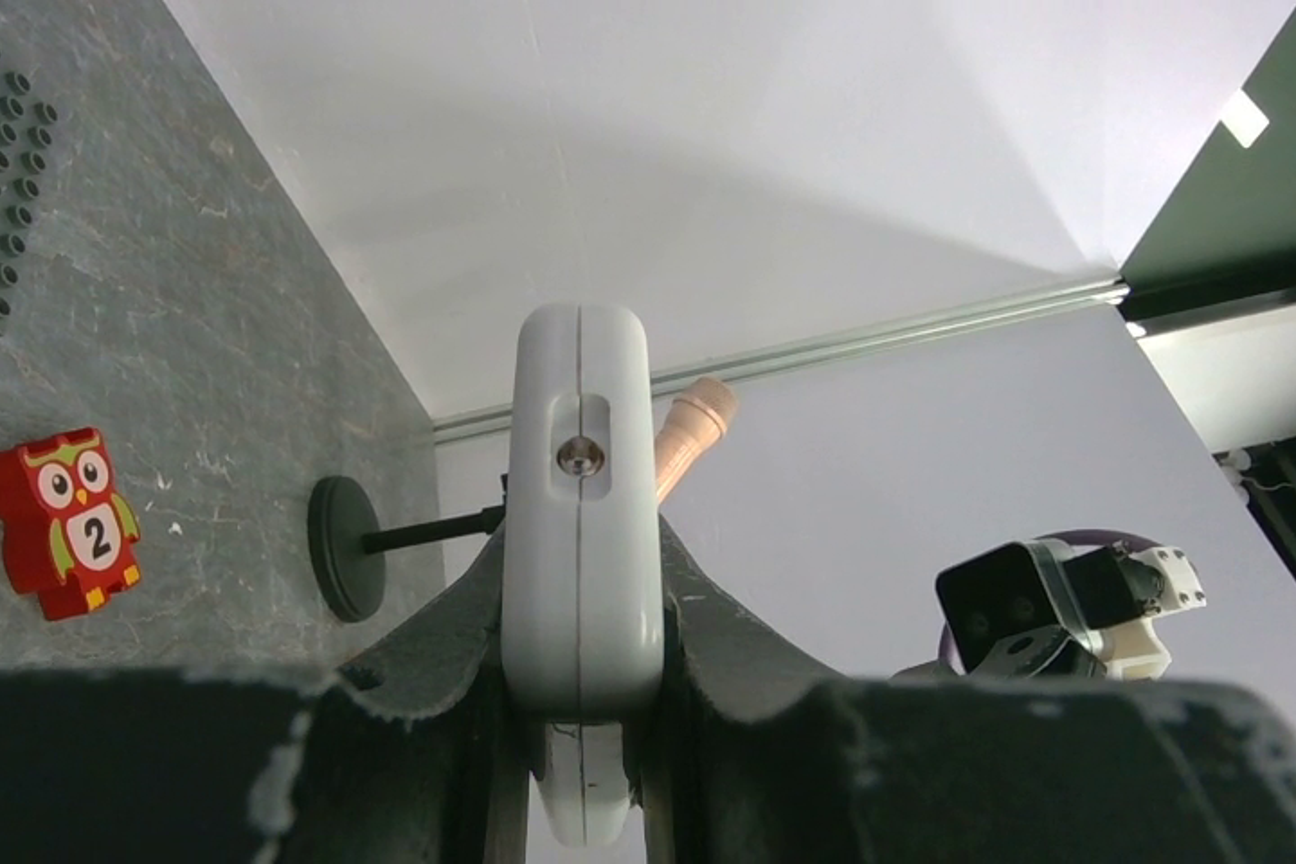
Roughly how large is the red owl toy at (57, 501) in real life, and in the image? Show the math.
Real size ~ 6.9 cm
Edges: (39, 441), (91, 611)
Apparent size = sqrt((91 - 39)**2 + (611 - 441)**2) = 178 px
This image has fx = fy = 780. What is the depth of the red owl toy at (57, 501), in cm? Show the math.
Distance from the camera = focal length * real size / apparent size = 780 * 6.9 / 178 = 30.2 cm
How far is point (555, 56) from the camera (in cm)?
62.7
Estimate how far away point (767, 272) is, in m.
0.904
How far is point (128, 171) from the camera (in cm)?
42.8
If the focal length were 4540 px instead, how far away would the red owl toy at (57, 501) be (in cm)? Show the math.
Distance from the camera = focal length * real size / apparent size = 4540 * 6.9 / 178 = 176.0 cm
